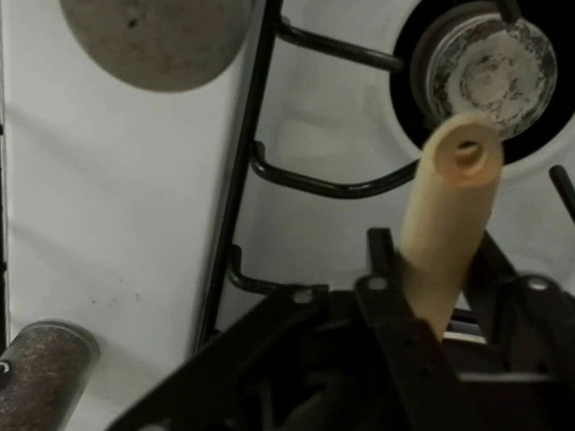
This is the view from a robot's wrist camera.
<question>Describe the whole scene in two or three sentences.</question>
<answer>The view looks down on a white stove top with a black metal grate and a round burner at the upper right. A black gripper at the bottom holds a pale tan handle that has a hole near its tip. On the left is a pale surface with a grey round object at the top and a worn, greyish cylindrical object at the lower corner.</answer>
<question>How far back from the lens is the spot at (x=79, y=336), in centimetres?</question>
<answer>28.2 centimeters</answer>
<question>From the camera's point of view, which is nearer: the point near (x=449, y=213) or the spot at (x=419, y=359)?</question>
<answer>The spot at (x=419, y=359)</answer>
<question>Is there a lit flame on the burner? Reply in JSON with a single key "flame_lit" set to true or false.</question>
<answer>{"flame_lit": false}</answer>
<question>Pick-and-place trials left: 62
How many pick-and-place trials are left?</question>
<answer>62 trials</answer>
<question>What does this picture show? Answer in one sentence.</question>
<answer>A dark gripper holds a tan handle with a hole in its end above a white gas stove.</answer>
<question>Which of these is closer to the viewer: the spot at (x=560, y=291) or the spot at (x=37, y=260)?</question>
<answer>The spot at (x=560, y=291)</answer>
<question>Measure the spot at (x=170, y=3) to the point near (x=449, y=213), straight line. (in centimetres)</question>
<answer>8.9 centimeters</answer>
